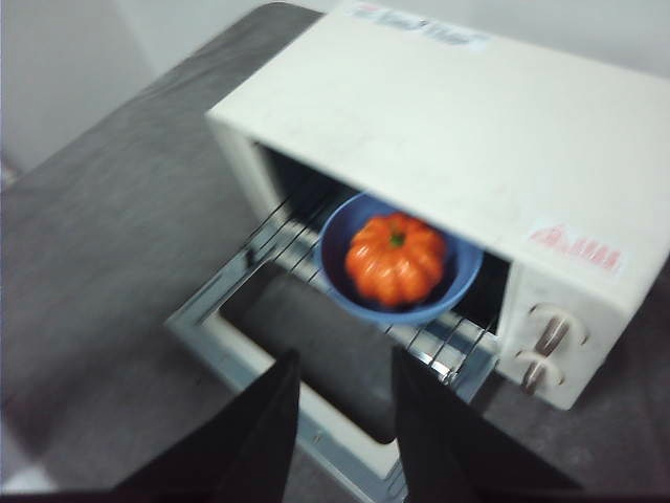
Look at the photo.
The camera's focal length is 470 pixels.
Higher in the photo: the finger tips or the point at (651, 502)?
the finger tips
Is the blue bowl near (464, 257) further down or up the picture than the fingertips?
up
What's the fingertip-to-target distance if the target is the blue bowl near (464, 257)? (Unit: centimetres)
around 27.3 cm
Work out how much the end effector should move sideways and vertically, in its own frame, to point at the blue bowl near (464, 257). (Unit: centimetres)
right 9.6 cm; down 7.0 cm
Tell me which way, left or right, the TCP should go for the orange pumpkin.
right
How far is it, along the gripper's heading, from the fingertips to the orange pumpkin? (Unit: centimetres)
around 23.7 cm
